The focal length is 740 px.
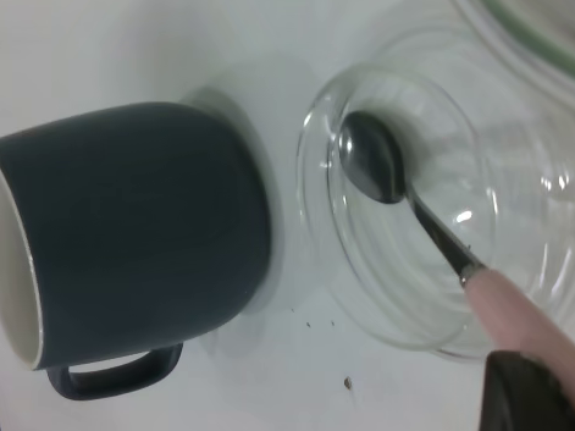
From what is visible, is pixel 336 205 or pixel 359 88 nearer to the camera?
pixel 359 88

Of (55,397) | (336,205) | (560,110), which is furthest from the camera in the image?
(55,397)

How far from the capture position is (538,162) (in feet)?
0.574

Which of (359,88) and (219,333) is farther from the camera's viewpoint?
(219,333)

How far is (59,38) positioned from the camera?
41.3 centimetres

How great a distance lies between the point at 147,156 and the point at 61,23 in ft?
0.643

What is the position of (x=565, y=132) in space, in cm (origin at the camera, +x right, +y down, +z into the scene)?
(6.2, -1.9, 16.7)

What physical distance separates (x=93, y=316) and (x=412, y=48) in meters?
0.126

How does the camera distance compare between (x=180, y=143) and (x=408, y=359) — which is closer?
(x=408, y=359)

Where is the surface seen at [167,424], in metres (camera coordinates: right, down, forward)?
(-0.064, 0.112, 0.401)

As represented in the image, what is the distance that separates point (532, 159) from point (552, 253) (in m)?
0.023

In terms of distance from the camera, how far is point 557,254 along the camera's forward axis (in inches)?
6.95

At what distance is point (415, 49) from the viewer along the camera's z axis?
198mm

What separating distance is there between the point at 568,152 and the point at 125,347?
6.22 inches

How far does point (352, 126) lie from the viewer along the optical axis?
219mm

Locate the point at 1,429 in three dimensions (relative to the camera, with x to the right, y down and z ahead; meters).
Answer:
(-0.302, 0.226, 0.793)

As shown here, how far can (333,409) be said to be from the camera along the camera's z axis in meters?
0.267

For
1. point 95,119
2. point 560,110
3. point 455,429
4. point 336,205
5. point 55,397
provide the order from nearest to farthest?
1. point 560,110
2. point 455,429
3. point 336,205
4. point 95,119
5. point 55,397

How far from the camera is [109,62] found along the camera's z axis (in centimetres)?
36.4

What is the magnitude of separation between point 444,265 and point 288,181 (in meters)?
0.073

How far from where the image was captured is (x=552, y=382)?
111 mm

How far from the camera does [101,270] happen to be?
0.230 metres

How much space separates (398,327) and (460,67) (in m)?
0.083
